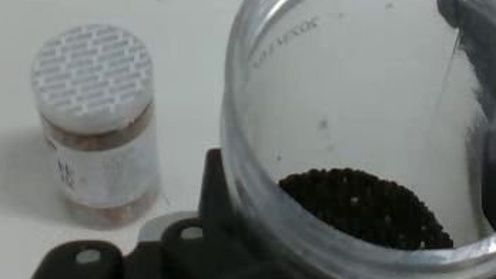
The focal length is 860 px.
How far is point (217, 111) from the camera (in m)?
0.58
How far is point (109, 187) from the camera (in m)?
0.48
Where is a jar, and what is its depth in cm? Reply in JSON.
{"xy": [401, 53], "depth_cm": 19.6}
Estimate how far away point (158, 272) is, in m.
0.14
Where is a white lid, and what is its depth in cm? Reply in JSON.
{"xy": [93, 70], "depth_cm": 45.1}
